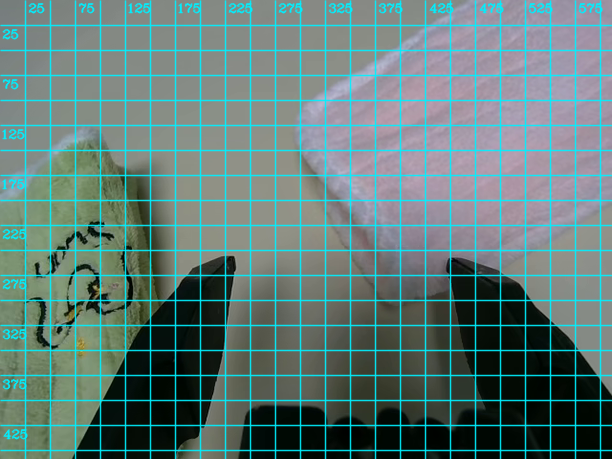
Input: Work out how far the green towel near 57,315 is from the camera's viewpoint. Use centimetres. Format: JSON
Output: {"estimate_cm": 15}
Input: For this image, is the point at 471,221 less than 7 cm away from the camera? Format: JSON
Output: {"estimate": false}
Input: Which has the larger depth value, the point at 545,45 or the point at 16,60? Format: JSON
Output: {"estimate": "point at 16,60"}
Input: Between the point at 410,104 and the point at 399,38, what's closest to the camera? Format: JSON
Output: {"estimate": "point at 410,104"}
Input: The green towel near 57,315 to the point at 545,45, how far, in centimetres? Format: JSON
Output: {"estimate_cm": 25}
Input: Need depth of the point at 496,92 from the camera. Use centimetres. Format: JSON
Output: {"estimate_cm": 17}
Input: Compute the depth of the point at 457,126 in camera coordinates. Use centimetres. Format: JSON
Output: {"estimate_cm": 16}
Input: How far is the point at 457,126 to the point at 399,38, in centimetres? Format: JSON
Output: {"estimate_cm": 10}
